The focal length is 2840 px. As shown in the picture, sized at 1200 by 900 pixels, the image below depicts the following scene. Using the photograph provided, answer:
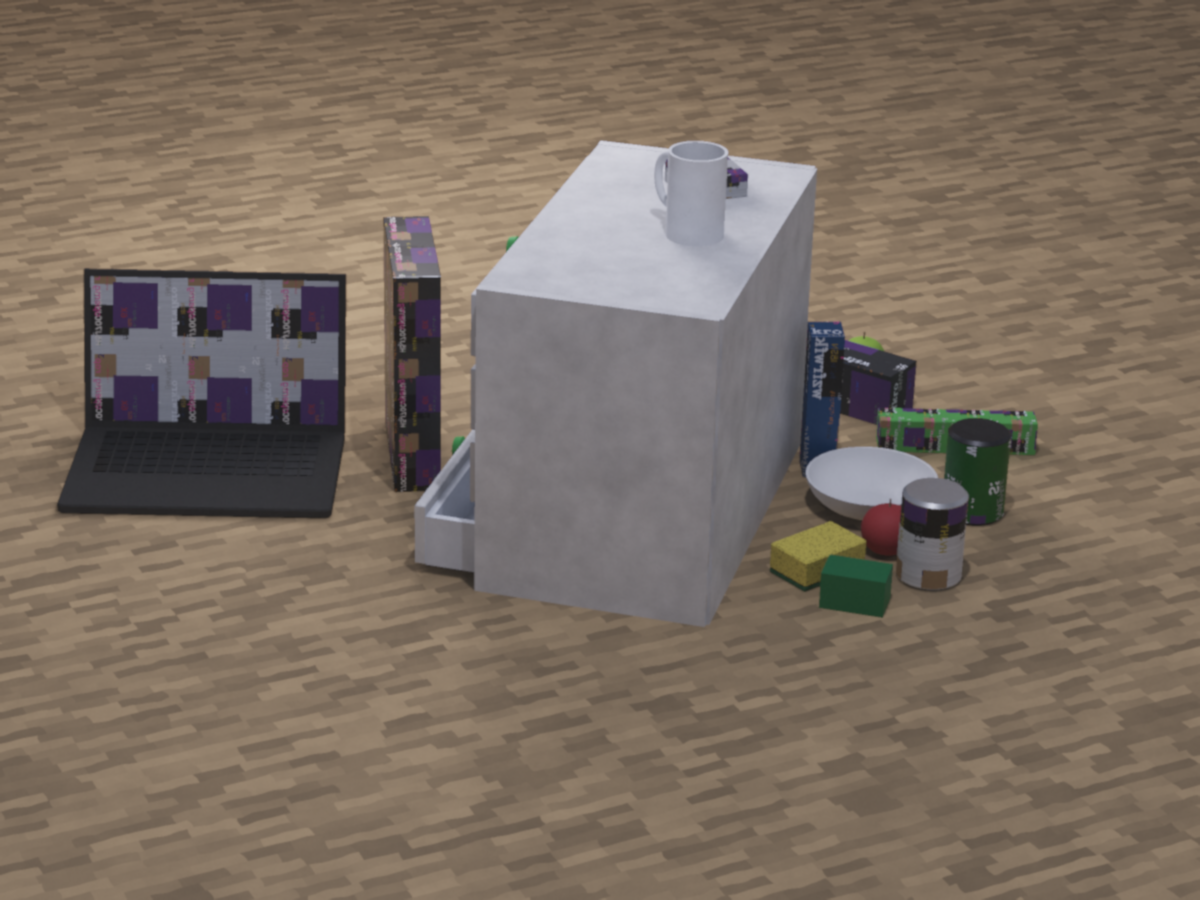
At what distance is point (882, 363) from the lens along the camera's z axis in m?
3.586

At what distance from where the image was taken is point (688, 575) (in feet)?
10.140

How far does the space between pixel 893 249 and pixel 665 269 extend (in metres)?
1.117

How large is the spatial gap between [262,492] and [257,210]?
0.954 m

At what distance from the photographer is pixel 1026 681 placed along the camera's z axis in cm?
302.3

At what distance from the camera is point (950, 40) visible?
5.040 metres

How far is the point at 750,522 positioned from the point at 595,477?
276 mm

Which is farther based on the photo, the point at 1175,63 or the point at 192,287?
the point at 1175,63

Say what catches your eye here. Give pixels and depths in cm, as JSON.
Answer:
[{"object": "sponge", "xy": [812, 553], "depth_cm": 319.2}, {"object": "bowl", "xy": [863, 478], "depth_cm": 342.8}]

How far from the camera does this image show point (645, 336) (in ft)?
9.789

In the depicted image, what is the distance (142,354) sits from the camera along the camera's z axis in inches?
137.27

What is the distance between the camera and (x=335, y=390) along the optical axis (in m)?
3.497

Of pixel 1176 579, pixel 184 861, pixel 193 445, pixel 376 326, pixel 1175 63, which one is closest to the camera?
pixel 184 861

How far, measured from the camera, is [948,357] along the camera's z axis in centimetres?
378.7

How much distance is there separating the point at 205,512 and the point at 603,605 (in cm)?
50.8

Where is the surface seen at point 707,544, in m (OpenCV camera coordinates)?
(0.116, 0.102, 3.068)

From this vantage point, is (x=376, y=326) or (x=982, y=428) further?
(x=376, y=326)

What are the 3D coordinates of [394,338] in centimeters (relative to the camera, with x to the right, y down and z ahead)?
(-23.9, -13.0, 330.0)
